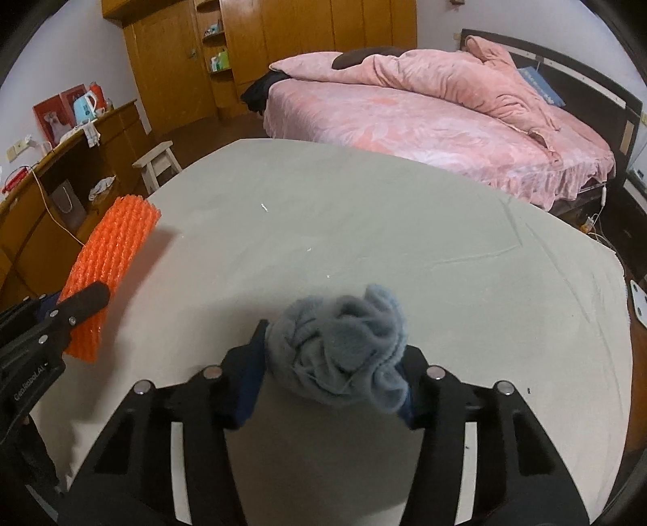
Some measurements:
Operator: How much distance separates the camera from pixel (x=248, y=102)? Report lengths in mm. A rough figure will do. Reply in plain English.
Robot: Around 1315 mm.
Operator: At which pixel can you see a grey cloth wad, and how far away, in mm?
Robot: (x=339, y=347), 85 mm
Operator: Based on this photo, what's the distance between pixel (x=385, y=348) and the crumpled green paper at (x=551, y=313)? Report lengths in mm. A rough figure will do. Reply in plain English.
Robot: This photo doesn't show any crumpled green paper.
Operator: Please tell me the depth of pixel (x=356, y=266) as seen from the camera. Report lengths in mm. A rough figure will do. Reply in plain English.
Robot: It's roughly 158 mm from the lens.
